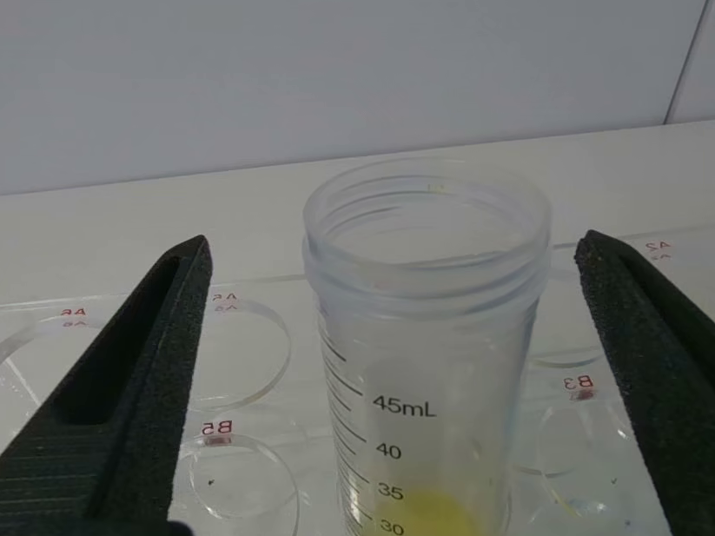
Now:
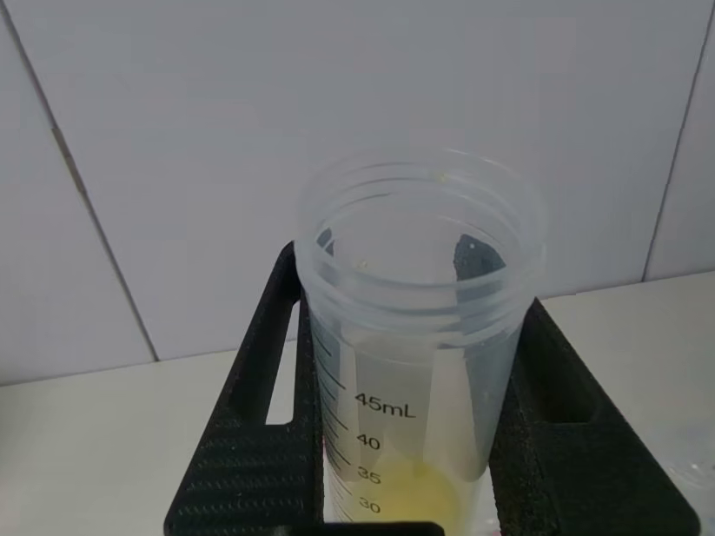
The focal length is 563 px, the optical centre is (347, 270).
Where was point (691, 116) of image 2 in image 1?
out of view
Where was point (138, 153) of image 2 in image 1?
out of view
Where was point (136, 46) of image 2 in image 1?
out of view
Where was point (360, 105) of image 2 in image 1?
out of view
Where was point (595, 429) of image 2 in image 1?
on the gripper
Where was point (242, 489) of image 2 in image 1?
on the gripper
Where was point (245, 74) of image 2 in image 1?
out of view
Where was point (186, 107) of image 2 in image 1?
out of view
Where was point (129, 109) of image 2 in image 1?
out of view
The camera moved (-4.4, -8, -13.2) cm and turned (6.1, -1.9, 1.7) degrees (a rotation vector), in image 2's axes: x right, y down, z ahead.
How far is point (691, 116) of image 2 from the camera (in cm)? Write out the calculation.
In image 1: out of view, so can't triangulate
Depth by eye ≈ 37.0 cm
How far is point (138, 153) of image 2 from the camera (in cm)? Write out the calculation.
In image 1: out of view, so can't triangulate
Depth by eye ≈ 34.2 cm
